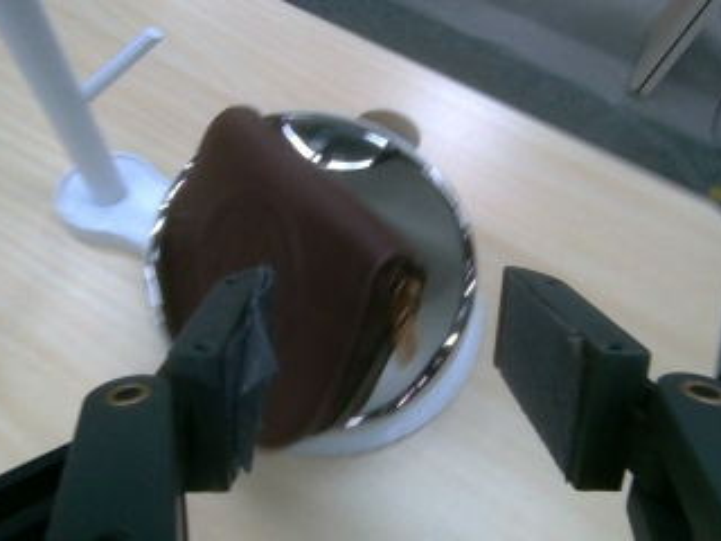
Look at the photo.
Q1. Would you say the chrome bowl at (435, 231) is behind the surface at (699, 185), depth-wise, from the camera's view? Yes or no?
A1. No

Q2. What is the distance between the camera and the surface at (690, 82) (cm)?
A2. Approximately 153.0 centimeters.

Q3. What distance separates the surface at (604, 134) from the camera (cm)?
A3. Looks like 136.7 centimeters.

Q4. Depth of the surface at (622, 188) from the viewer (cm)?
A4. Roughly 36.2 centimeters from the viewpoint.

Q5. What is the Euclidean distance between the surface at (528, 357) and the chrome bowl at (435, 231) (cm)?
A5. About 10.3 centimeters, straight-line.

